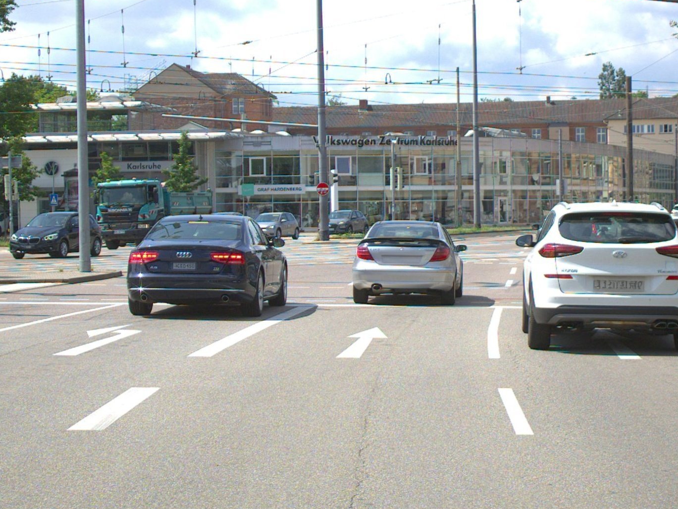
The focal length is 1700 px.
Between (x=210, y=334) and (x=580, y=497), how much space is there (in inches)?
471

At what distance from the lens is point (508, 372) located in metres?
16.2

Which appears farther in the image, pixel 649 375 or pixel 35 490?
pixel 649 375

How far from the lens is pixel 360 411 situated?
43.0ft

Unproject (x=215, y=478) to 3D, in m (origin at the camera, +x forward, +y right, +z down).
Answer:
(9.67, -0.70, 1.26)

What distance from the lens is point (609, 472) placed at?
1027cm

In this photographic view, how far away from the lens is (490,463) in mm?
10503

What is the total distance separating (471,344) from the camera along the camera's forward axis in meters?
19.7

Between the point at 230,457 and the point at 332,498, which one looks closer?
the point at 332,498

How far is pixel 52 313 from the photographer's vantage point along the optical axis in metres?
24.2

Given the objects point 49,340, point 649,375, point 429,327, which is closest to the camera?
point 649,375

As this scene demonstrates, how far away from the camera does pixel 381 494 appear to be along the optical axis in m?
9.32

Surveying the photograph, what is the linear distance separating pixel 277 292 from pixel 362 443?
43.9 feet

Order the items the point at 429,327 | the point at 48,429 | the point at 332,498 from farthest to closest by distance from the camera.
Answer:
the point at 429,327 > the point at 48,429 > the point at 332,498

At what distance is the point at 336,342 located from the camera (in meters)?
19.8

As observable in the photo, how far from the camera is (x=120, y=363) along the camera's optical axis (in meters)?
16.8

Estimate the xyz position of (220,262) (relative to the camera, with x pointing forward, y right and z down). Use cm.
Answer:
(2327, -163, 11)

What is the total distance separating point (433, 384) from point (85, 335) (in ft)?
21.3

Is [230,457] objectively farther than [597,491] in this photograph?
Yes

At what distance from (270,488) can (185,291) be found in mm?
14164

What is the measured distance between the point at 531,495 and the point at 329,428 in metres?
2.77

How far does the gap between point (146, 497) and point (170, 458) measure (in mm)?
1443

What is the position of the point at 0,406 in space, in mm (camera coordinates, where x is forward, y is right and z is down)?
(13079, -2607, 1163)
